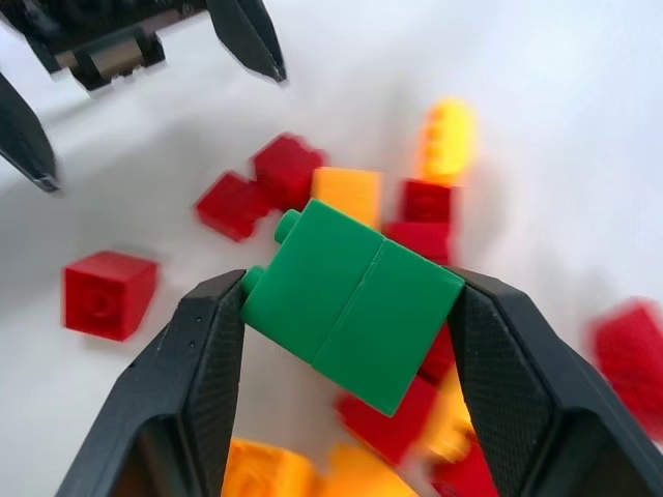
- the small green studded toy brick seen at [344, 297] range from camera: 3.5in
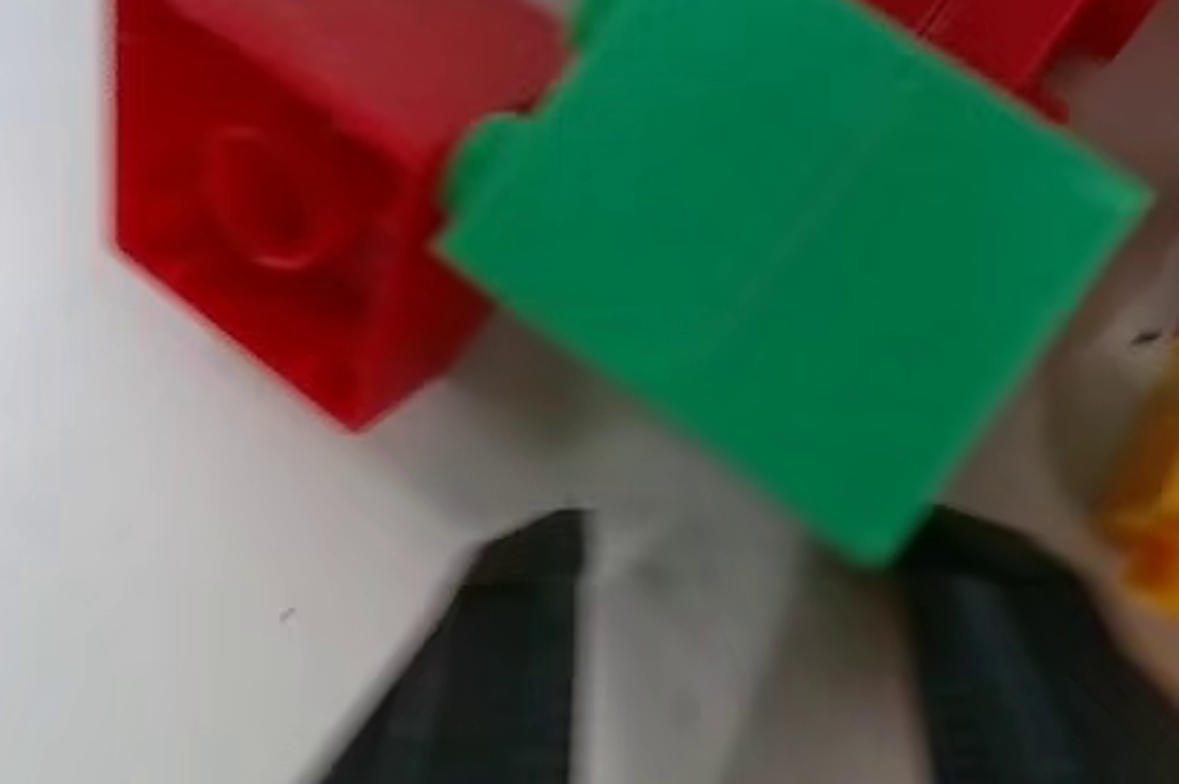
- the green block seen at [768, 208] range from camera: 3.0in
